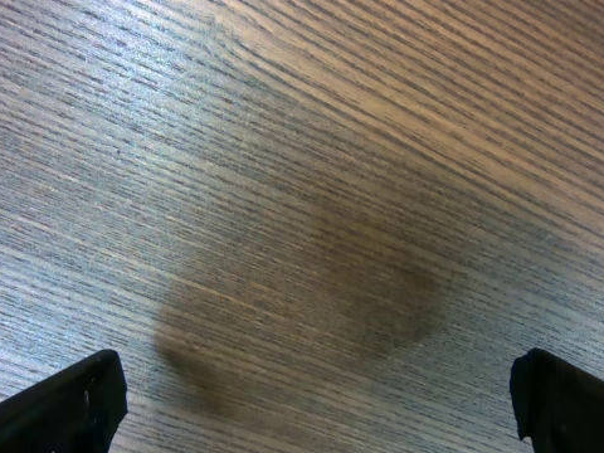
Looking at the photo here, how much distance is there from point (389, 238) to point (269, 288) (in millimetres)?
36

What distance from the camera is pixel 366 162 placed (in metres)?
0.111

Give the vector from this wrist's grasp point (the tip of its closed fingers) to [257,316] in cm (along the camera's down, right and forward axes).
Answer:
(-0.9, -1.7, 2.0)

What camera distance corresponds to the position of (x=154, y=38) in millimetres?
107

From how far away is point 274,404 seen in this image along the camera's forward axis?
0.386ft

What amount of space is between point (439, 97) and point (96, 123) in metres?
0.092

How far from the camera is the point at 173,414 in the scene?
11.8 cm

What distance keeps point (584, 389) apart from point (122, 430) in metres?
0.116

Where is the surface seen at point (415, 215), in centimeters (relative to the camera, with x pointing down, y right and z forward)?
(-0.3, 3.2, 11.2)

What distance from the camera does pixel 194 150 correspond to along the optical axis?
0.362ft

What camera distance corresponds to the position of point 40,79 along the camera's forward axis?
0.355 feet

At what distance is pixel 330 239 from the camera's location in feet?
0.371

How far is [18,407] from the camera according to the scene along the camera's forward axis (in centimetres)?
6.9

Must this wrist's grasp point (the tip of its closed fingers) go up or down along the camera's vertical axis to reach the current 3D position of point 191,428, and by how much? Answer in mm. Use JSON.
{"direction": "down", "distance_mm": 24}

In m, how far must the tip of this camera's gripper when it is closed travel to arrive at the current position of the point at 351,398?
0.030

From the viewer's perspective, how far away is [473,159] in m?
0.111

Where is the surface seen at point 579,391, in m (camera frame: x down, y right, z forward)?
(0.030, 0.051, 0.071)

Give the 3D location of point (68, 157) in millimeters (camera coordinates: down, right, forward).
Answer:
(-18, -61, 110)

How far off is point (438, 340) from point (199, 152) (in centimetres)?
8.5

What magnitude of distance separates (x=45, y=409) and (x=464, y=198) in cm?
10.6

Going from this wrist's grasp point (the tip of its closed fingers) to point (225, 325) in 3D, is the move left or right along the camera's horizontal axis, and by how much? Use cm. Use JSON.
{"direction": "left", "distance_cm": 2.6}

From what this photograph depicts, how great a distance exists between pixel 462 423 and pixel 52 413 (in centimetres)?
10.6
